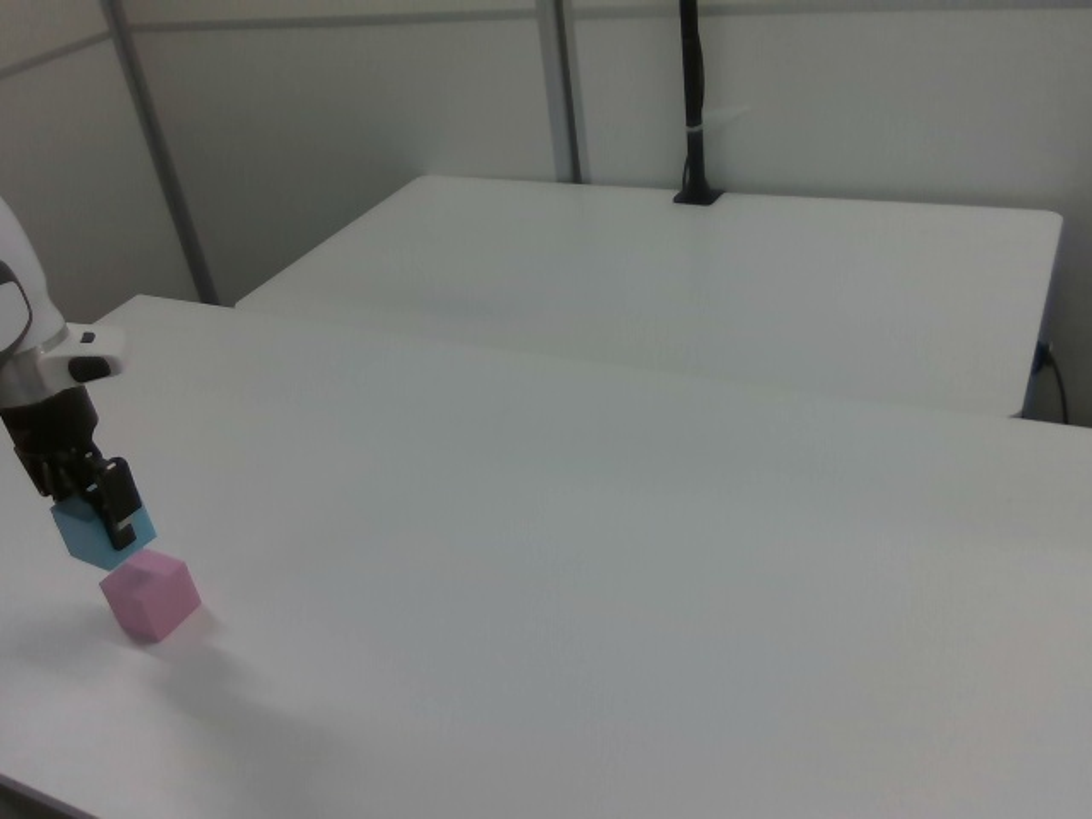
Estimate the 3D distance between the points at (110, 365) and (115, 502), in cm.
13.2
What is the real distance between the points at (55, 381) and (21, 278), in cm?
9.3
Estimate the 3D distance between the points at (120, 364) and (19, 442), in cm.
12.1
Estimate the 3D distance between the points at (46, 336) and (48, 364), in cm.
2.4
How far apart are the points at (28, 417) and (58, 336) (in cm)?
7.7
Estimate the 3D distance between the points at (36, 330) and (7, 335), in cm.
6.9
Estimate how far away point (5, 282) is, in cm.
81.9
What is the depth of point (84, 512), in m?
1.037
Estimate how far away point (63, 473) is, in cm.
95.8
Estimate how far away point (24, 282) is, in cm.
86.7
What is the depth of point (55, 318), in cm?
90.6
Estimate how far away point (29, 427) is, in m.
0.918
